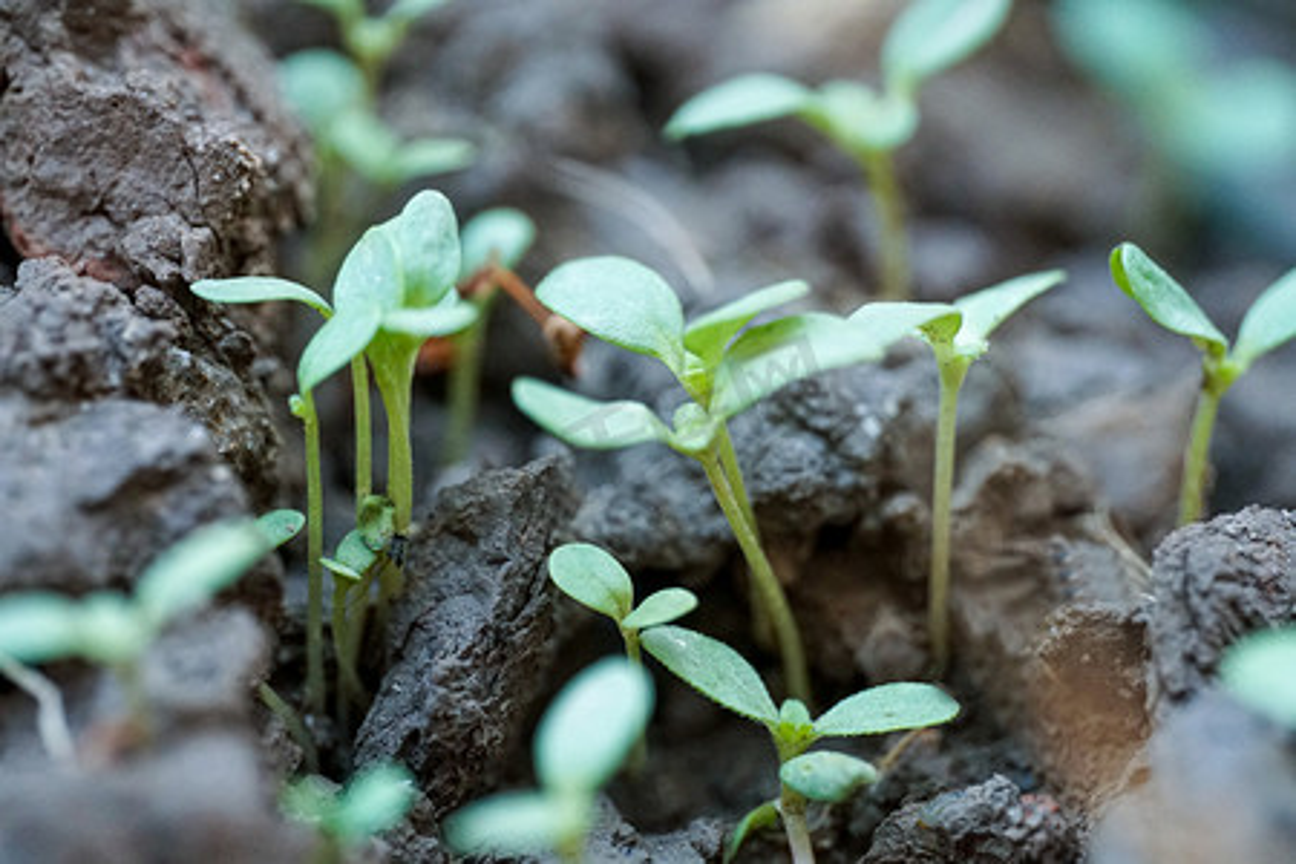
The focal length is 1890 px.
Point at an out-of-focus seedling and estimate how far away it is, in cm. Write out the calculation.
Position in the image: (951, 364)
Edge pixels: (934, 669), (963, 298)
Span in the image = sqrt((963 - 934)^2 + (669 - 298)^2) = 372 px
Actual span ≈ 3.5 cm
Depth = focal length * actual span / span in the image = 1890 * 3.5 / 372 = 17.8 cm
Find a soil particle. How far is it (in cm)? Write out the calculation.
Position in the image: (470, 635)
Edge pixels: (433, 807), (516, 470)
Span in the image = sqrt((516 - 433)^2 + (807 - 470)^2) = 347 px
Actual span ≈ 3.3 cm
Depth = focal length * actual span / span in the image = 1890 * 3.3 / 347 = 18.0 cm
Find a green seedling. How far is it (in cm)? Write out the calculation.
Position in the image: (709, 384)
Edge pixels: (606, 257), (807, 695)
Span in the image = sqrt((807 - 606)^2 + (695 - 257)^2) = 482 px
Actual span ≈ 4.3 cm
Depth = focal length * actual span / span in the image = 1890 * 4.3 / 482 = 16.9 cm
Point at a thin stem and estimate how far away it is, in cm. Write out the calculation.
Position in the image: (943, 514)
Edge pixels: (937, 675), (951, 358)
Span in the image = sqrt((951 - 937)^2 + (675 - 358)^2) = 317 px
Actual span ≈ 3.0 cm
Depth = focal length * actual span / span in the image = 1890 * 3.0 / 317 = 17.9 cm
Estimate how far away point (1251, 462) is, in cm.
22.7
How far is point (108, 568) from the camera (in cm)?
15.0
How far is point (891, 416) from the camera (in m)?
0.199
